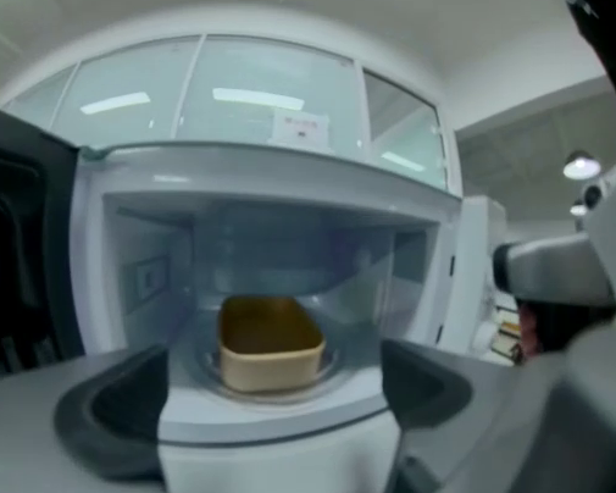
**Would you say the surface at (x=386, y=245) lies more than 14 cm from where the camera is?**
Yes.

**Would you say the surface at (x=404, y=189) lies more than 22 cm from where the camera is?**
No.

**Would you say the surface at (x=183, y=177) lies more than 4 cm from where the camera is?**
Yes.

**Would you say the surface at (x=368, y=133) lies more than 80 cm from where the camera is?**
Yes.

